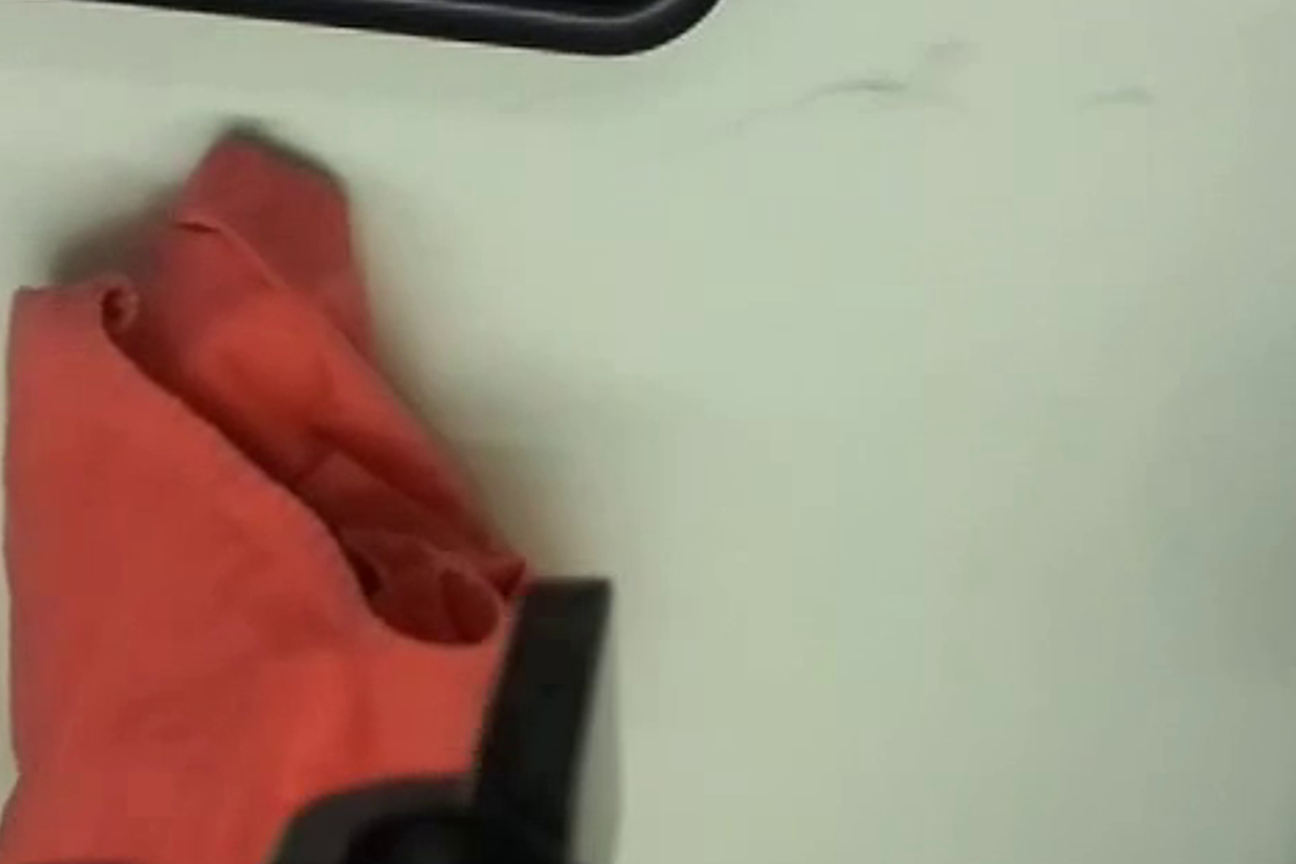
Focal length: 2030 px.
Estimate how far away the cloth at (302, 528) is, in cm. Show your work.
True size ≈ 13.3 cm
Endpoints: (6, 519), (493, 534)
Size in the image = √((493 − 6)² + (534 − 519)²) = 487 px
Distance = focal length × true size ÷ size in the image = 2030 × 13.3 ÷ 487 = 55.4 cm
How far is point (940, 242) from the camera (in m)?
0.576
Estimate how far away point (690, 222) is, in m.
0.572
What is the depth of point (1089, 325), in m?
0.588
